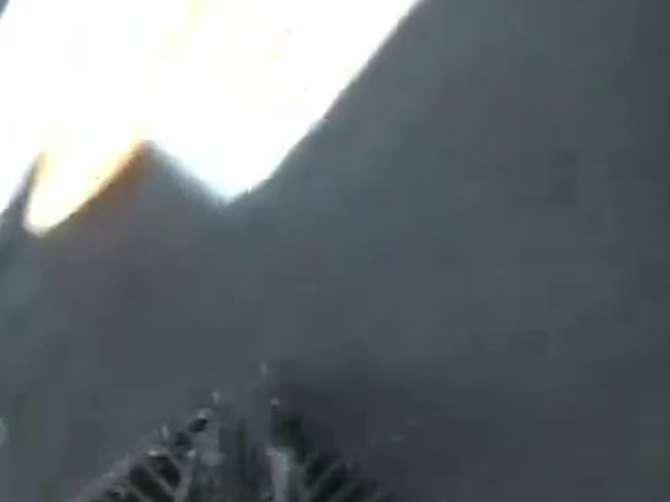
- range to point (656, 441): 6 in.
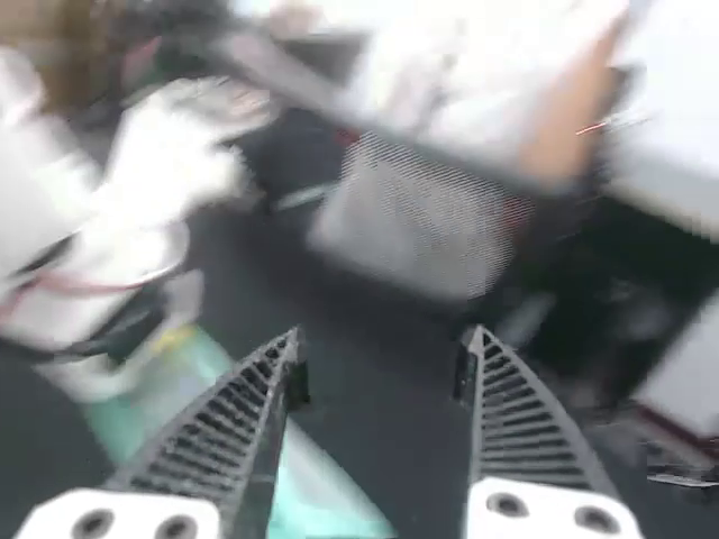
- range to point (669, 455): 51 in.
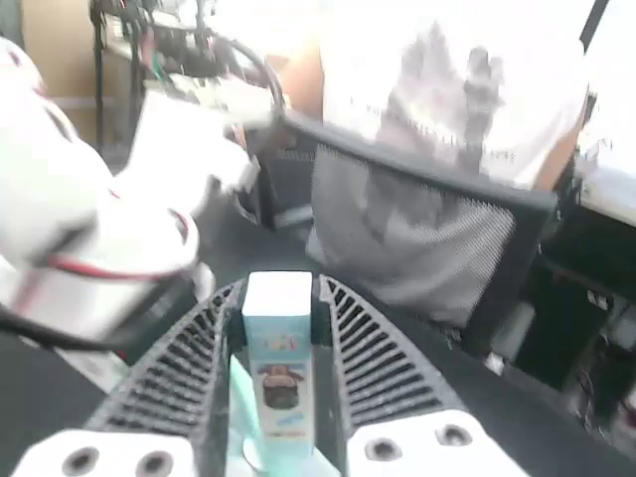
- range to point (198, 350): 4 in.
